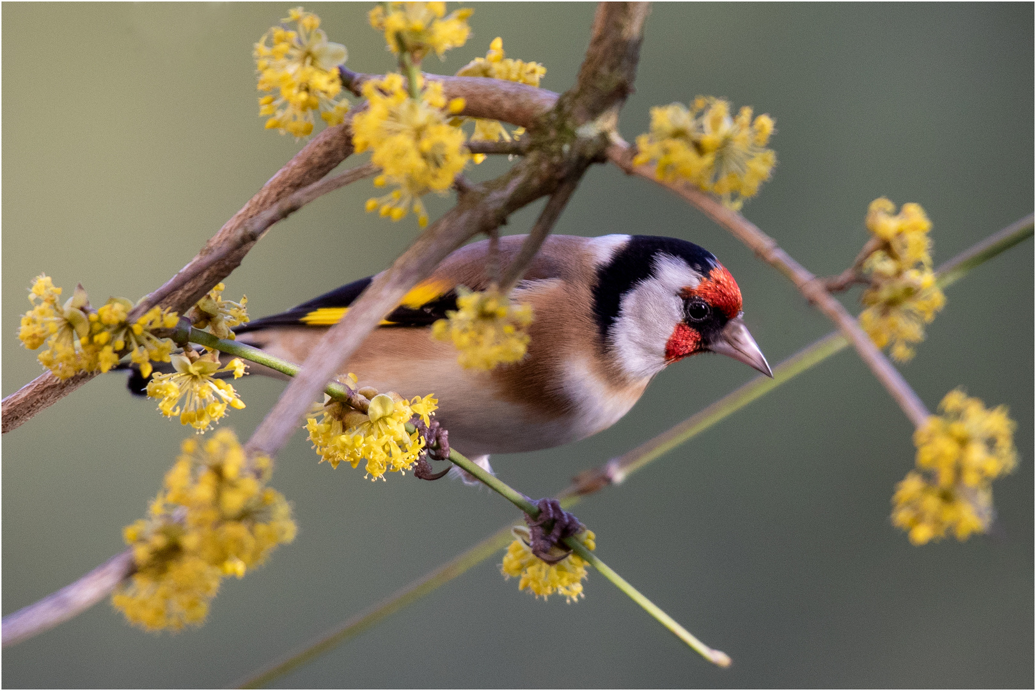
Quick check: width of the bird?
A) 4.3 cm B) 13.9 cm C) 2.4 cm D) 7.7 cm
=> A)
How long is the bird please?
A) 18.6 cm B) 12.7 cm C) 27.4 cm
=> B)
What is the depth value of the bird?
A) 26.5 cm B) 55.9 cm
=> A)
